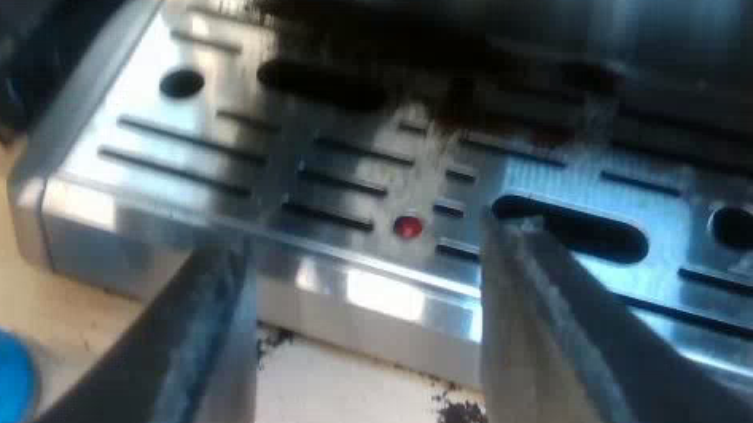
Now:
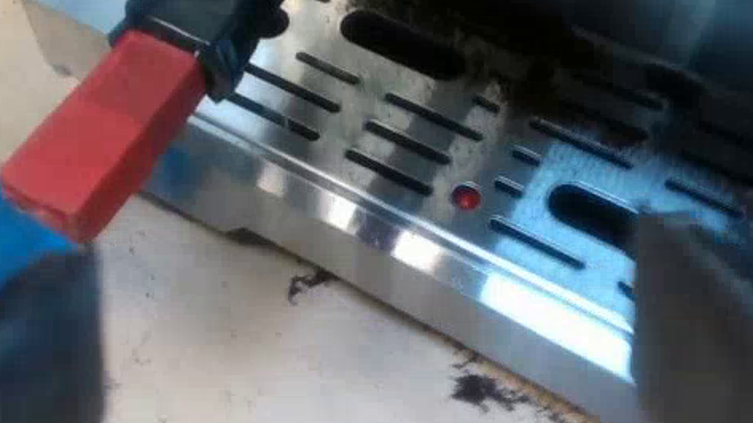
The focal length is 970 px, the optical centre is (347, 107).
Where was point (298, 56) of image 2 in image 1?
[218, 114]
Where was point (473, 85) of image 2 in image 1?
[397, 112]
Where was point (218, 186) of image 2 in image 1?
[161, 263]
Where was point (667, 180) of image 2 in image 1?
[602, 172]
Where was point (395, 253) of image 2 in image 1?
[347, 296]
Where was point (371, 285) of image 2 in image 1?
[329, 333]
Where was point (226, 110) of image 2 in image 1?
[155, 182]
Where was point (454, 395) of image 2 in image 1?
out of view
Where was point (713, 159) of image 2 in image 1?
[646, 144]
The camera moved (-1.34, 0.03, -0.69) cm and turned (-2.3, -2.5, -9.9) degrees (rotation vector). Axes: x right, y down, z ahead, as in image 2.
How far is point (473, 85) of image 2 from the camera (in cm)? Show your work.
Match in image 1: (397, 112)
Lens distortion: small
With the camera's turn undone = (397, 112) rotated by (2.3, 2.5, 9.9) degrees = (441, 85)
Parallax in x = 441 − 473 = -32 px
Pixels from centre = 441 − 347 = 94 px
Depth = (focal length × move right − pixels from centre × move ahead) / parallax = (970 × (-1.34) − 94 × (-0.69)) / (-32) = (-1299.8 − (-64.86)) / (-32) = -1234.94 / (-32) = 38.6 cm
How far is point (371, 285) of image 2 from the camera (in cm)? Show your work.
Match in image 1: (329, 333)
Lens distortion: small
With the camera's turn undone = (329, 333) rotated by (2.3, 2.5, 9.9) degrees = (336, 290)
Parallax in x = 336 − 371 = -35 px
Pixels from centre = 336 − 347 = -11 px
Depth = (focal length × move right − pixels from centre × move ahead) / parallax = (970 × (-1.34) − (-11) × (-0.69)) / (-35) = (-1299.8 − 7.59) / (-35) = -1307.39 / (-35) = 37.4 cm
